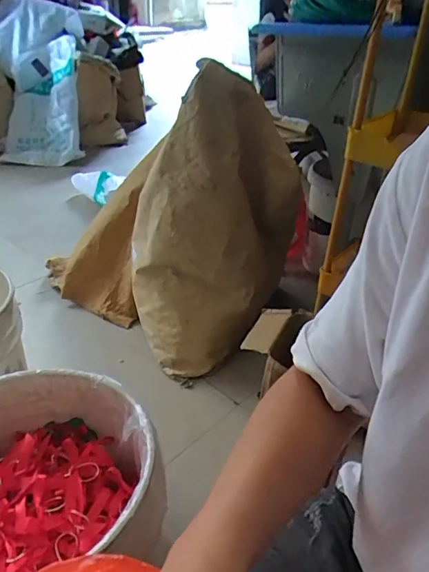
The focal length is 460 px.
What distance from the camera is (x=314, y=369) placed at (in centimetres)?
34.5

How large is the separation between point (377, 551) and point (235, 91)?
2.842 ft

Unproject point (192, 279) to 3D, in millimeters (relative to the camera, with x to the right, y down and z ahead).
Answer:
(-51, -15, 1069)

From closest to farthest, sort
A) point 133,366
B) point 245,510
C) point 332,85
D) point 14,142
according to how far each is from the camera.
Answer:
point 245,510 < point 332,85 < point 133,366 < point 14,142

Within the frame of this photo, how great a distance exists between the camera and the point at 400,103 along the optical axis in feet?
2.74

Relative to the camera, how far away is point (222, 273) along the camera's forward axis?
1.06 metres

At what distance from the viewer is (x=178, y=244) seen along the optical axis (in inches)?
41.12

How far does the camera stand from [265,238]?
3.525ft

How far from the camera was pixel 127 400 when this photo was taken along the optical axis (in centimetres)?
59.8

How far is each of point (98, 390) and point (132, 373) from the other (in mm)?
506

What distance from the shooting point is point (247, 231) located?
1.05 meters

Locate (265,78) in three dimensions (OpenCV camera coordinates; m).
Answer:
(0.242, -0.992, 2.174)

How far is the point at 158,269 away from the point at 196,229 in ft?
0.46

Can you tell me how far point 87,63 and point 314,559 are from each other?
2717 millimetres

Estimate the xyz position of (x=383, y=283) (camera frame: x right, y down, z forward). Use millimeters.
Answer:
(105, -2, 284)

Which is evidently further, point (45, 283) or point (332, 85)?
point (45, 283)

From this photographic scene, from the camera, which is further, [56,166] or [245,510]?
[56,166]

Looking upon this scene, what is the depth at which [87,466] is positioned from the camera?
22.84 inches

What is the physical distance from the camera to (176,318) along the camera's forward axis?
42.60 inches

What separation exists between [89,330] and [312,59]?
882mm

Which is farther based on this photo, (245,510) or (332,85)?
(332,85)

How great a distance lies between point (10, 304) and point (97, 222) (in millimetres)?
647

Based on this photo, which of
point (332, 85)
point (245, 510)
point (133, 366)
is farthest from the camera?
point (133, 366)
